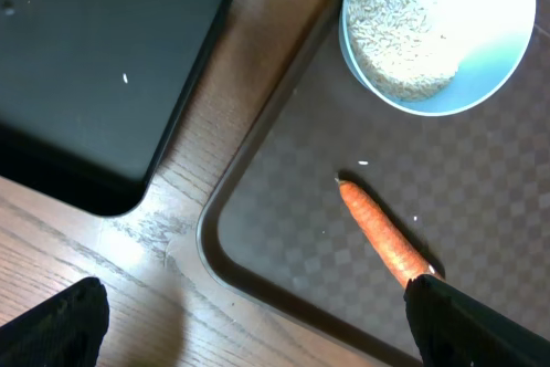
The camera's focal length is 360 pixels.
the carrot near <408, 265> along-axis offset from fingertips (inches)	5.4
the matte black tray near <54, 56> separation from fingertips (inches)	9.1
horizontal and vertical gripper correction for the rice near <400, 40> (inches; use signs: + is right and down)	[3.9, -1.7]
